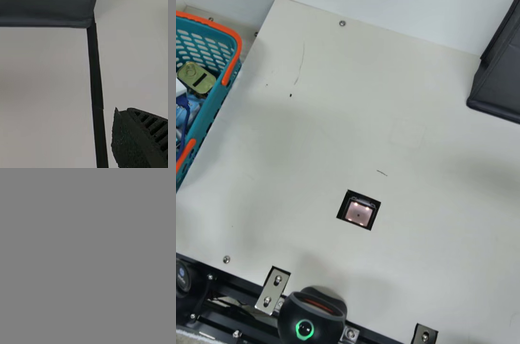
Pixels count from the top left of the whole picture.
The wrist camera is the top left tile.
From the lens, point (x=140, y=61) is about 54.0 centimetres away.
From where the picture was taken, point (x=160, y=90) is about 51.8 centimetres away.
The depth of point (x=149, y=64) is 53.9 centimetres.
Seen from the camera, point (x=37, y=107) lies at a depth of 46.2 centimetres.
